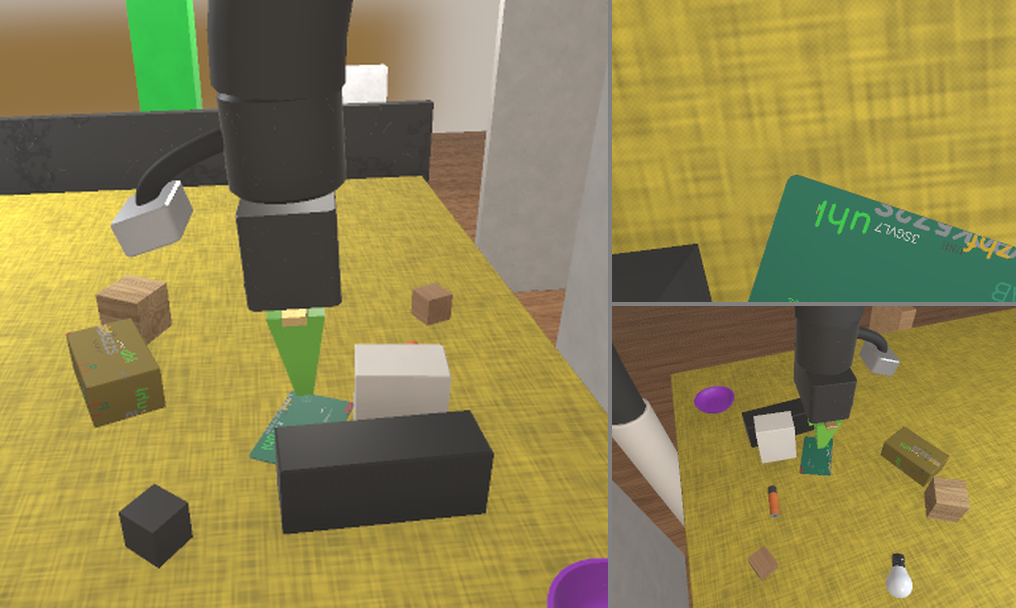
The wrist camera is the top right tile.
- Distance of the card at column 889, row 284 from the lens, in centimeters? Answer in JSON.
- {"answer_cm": 17.4}
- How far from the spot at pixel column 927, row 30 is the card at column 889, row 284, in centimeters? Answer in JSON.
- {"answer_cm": 7.9}
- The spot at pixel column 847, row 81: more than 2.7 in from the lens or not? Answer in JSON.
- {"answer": true}
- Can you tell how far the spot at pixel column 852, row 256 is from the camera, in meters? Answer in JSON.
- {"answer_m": 0.172}
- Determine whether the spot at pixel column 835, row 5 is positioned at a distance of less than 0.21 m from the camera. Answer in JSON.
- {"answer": true}
